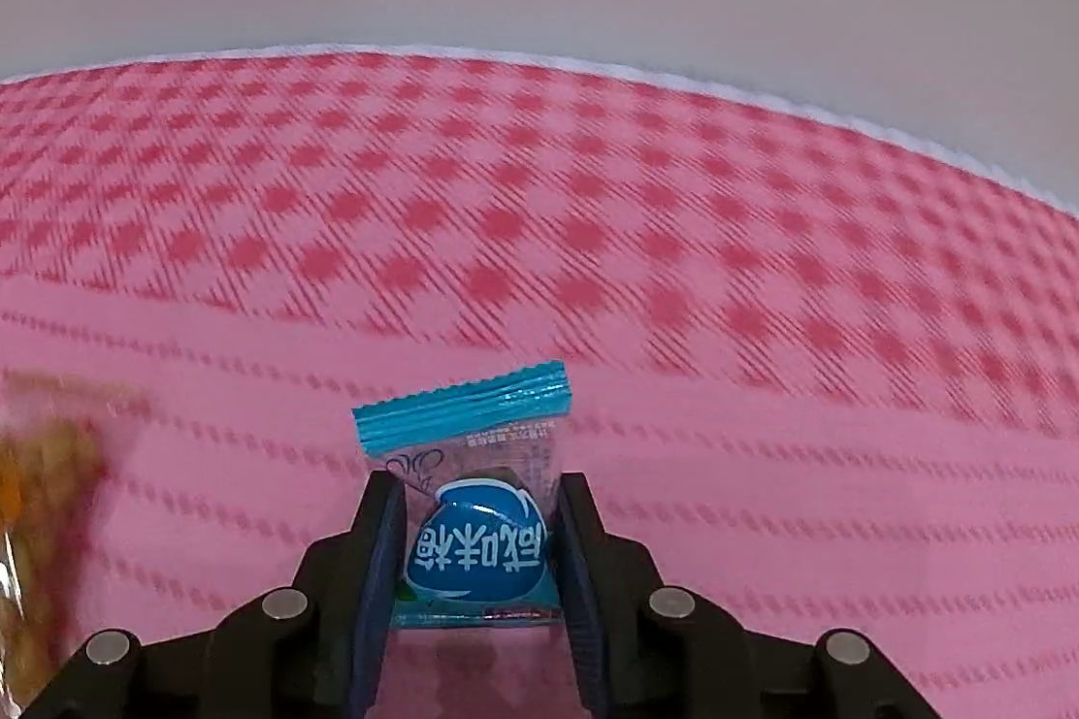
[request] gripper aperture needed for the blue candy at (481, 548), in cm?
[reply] 2.2 cm
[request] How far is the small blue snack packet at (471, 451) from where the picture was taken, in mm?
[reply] 109 mm
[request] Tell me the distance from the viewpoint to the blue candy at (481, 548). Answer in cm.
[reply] 9.7 cm
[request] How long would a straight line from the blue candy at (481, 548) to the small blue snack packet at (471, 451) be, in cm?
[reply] 1.9 cm
